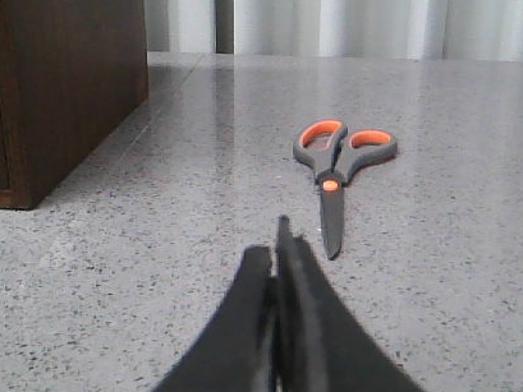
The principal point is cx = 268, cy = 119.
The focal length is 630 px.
Q: Roughly where is the scissors relative to the camera, in centimeters? Use x right, y down, z forward for the axes and give x, y, z.
A: [5.4, 2.7, 45.9]
